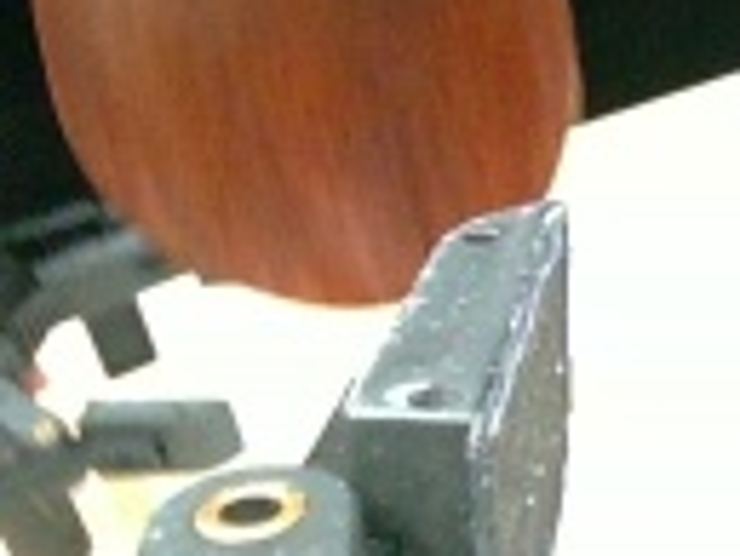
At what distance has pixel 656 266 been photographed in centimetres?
53.7

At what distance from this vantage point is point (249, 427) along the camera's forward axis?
0.51 m

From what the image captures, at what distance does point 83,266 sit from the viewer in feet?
1.38

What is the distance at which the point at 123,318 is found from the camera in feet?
1.55

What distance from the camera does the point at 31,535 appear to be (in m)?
0.45

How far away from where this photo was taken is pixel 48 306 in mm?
420

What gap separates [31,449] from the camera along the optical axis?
35.9 cm

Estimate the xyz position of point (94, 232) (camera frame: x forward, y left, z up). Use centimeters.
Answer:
(43.2, 8.4, 1.6)

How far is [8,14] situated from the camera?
1.10m

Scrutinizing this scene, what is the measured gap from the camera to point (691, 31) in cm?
132.3

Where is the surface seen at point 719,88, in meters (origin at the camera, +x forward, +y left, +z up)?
(0.646, -0.187, 0.102)
